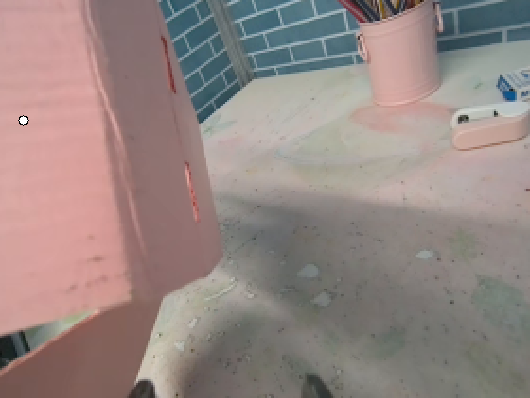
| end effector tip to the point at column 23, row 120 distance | 8.0 cm |
